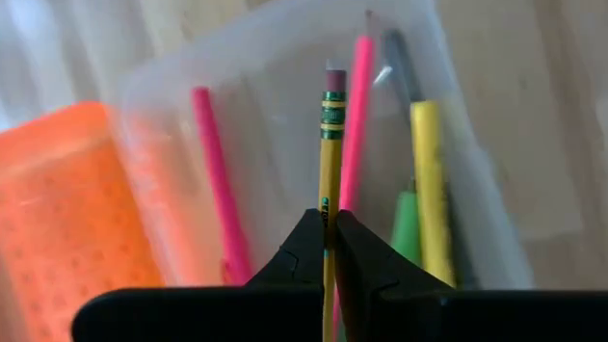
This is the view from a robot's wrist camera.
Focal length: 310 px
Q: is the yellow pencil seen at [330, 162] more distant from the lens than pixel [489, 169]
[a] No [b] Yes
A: a
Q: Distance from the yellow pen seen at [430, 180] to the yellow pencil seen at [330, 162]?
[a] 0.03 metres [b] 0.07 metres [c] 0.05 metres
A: c
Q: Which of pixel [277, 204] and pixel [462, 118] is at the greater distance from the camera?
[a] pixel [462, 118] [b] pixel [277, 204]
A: b
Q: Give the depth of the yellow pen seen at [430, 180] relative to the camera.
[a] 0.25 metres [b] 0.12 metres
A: b
